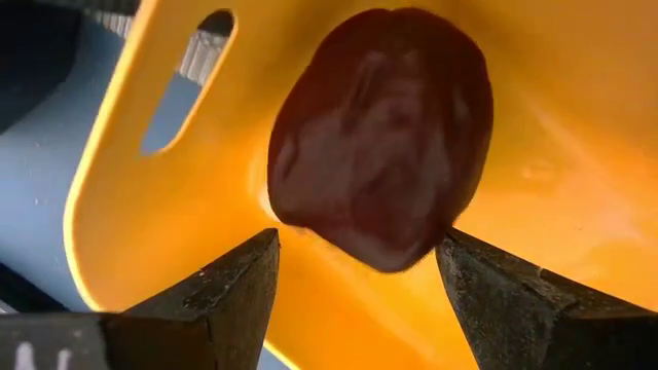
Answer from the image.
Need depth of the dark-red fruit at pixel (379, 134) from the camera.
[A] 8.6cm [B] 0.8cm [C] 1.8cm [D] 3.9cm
[A] 8.6cm
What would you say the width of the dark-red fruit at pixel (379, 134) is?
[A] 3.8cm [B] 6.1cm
[B] 6.1cm
